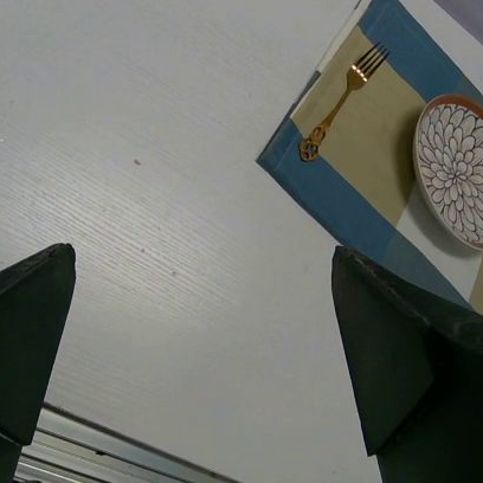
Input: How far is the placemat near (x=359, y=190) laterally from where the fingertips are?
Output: right: 16.5 cm
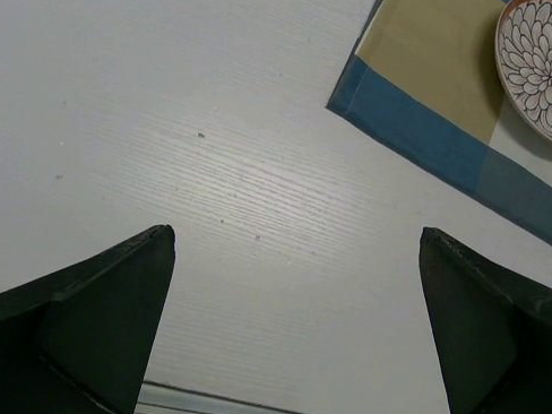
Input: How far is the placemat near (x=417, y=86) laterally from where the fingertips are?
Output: right: 12.0 cm
